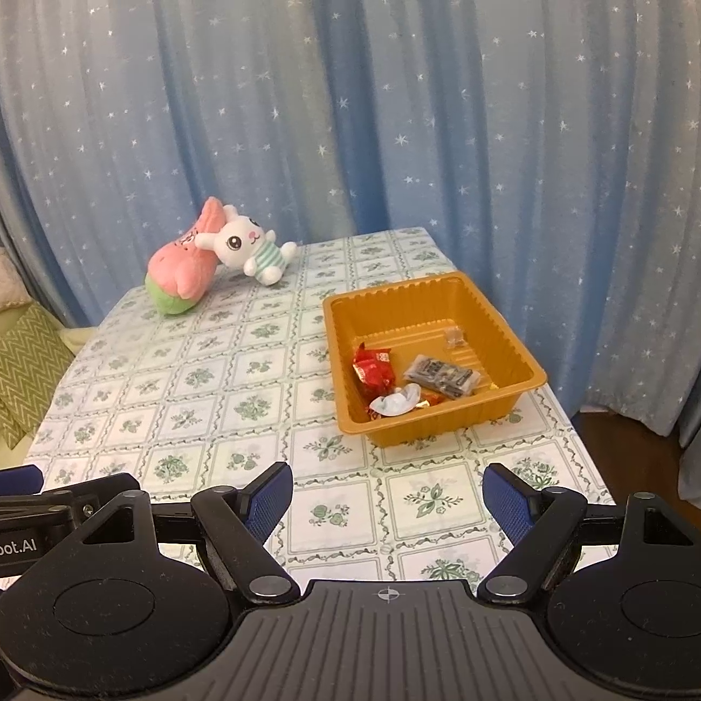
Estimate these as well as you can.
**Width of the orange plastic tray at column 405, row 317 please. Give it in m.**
About 0.210 m

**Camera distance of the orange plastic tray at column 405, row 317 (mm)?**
About 586 mm

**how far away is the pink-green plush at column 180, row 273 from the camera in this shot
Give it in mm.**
About 657 mm

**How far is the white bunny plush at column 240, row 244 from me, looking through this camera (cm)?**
About 69.8 cm

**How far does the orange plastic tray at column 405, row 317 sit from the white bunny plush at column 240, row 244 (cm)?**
About 35.9 cm

